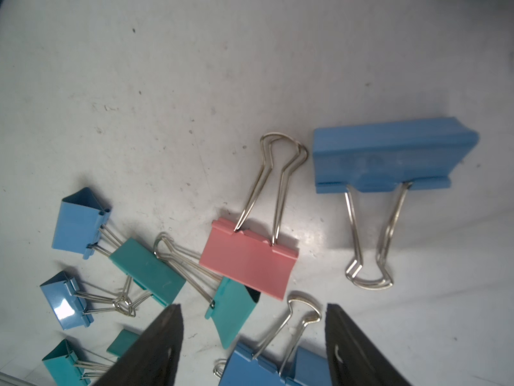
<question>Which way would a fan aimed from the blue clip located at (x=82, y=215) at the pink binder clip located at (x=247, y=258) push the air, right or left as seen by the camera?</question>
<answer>right</answer>
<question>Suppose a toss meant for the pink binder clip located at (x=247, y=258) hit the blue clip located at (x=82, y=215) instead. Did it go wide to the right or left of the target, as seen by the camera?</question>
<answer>left</answer>
